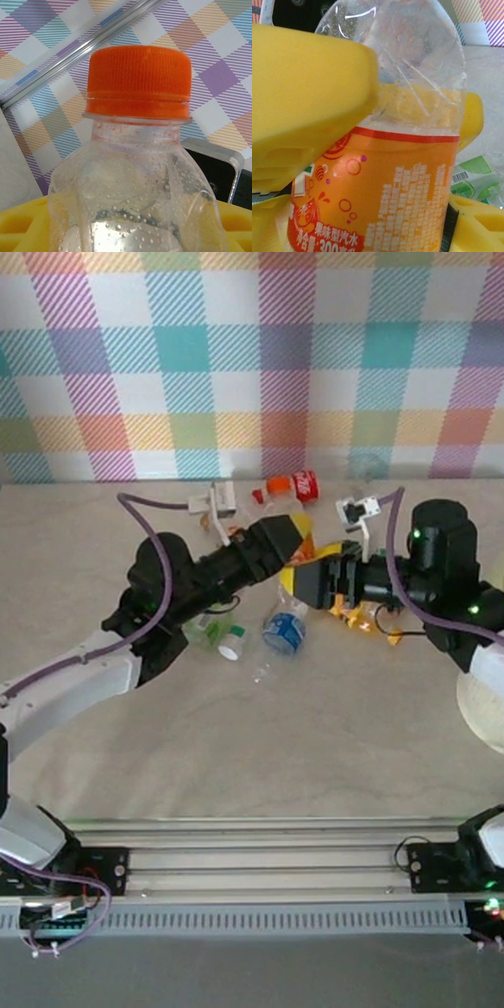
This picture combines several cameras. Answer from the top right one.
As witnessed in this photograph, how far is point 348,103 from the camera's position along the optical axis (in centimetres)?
3.8

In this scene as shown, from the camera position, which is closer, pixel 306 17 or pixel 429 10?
pixel 429 10

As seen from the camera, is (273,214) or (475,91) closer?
(273,214)

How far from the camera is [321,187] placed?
0.182 ft

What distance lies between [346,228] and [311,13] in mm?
120

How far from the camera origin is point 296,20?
11.8 centimetres

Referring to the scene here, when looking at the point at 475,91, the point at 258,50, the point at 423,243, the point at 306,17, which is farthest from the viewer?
the point at 475,91

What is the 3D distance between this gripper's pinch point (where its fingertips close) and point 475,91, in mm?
539

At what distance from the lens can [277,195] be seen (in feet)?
0.289

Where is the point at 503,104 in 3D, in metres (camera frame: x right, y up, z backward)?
(0.279, 0.047, -0.480)

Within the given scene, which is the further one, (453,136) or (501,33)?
(501,33)

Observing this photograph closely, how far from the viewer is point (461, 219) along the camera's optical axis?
0.069 metres

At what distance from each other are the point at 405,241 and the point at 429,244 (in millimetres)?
11

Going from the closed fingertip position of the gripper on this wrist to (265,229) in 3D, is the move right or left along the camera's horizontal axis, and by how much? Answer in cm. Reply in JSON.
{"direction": "left", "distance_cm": 2.8}

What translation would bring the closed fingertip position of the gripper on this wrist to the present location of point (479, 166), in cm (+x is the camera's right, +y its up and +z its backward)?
(17.5, -3.3, -26.6)

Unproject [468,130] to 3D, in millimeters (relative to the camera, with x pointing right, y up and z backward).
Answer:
(33, -2, -78)

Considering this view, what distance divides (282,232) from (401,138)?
0.055 meters

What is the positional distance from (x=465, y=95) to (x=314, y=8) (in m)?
0.103

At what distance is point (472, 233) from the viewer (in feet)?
0.203

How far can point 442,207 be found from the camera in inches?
2.66

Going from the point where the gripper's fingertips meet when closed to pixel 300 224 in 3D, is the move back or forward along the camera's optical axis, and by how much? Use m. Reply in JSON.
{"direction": "back", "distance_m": 0.032}

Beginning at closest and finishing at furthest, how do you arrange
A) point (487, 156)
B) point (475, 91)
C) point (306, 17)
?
point (306, 17)
point (487, 156)
point (475, 91)

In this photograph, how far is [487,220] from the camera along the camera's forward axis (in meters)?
0.073

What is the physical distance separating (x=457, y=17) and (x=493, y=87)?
0.898ft

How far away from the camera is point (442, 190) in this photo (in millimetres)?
64

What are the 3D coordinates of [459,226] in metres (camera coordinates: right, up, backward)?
(0.026, -0.033, -0.069)
